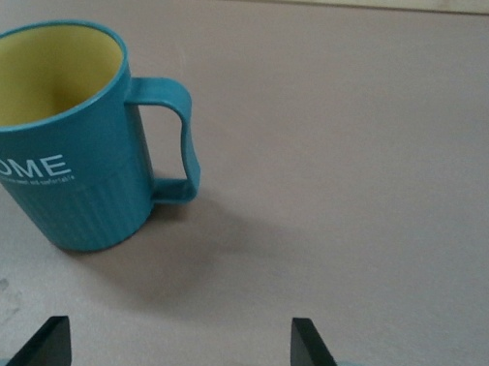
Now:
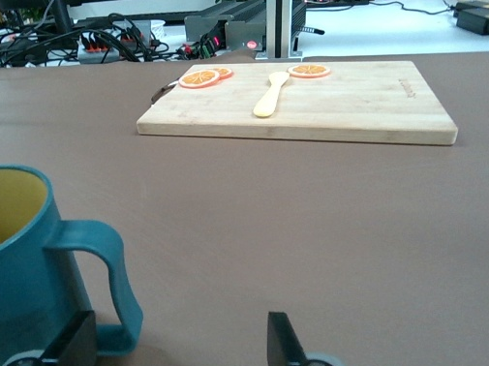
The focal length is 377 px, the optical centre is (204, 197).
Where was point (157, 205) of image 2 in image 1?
[197, 72]
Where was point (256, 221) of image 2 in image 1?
[297, 90]
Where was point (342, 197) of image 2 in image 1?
[384, 69]
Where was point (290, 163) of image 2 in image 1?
[332, 31]
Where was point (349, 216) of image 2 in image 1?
[390, 88]
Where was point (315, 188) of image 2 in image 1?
[357, 59]
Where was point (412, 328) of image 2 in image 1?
[438, 191]
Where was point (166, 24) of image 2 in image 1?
out of view
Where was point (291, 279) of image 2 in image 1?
[331, 146]
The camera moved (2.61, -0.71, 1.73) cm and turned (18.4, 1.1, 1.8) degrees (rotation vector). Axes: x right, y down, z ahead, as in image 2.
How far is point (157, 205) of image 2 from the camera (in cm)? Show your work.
In image 1: (197, 72)
Lens distortion: small
Without the rotation = (197, 72) rotated by (-18.4, -1.1, -1.8) degrees = (188, 198)
Shift in x = 188 - 157 = 31 px
Pixels from centre = 188 - 204 = -16 px
Depth = (focal length * move right - pixels from centre * move ahead) / shift = (377 * 2.61 - (-16) * 1.73) / 31 = (983.97 - (-27.68)) / 31 = 1011.65 / 31 = 32.6 cm
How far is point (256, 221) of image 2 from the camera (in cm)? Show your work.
In image 1: (297, 90)
Lens distortion: small
Without the rotation = (297, 90) rotated by (-18.4, -1.1, -1.8) degrees = (285, 211)
Shift in x = 285 - 256 = 29 px
Pixels from centre = 285 - 204 = 81 px
Depth = (focal length * move right - pixels from centre * move ahead) / shift = (377 * 2.61 - 81 * 1.73) / 29 = (983.97 - 140.13) / 29 = 843.84 / 29 = 29.1 cm
